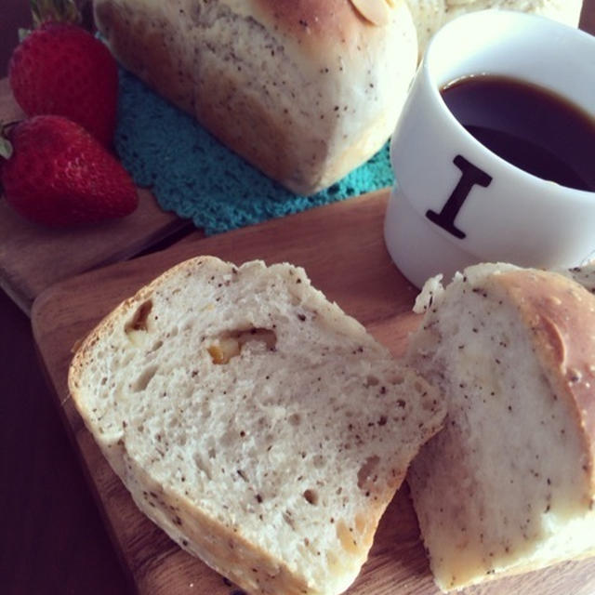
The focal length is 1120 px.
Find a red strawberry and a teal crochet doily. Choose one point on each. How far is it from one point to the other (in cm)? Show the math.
Red strawberry: pixel (67, 77), depth ≈ 40.6 cm
Teal crochet doily: pixel (213, 168), depth ≈ 42.0 cm
Gap in the image plane ≈ 6.1 cm
Depth gap = 42.0 - 40.6 = 1.4 cm
Total distance = √(gap in the image plane² + depth gap²) = √(6.1² + 1.4²) = 6.3 cm
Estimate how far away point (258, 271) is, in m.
0.37
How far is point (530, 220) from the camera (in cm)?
35.0
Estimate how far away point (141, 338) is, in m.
0.35
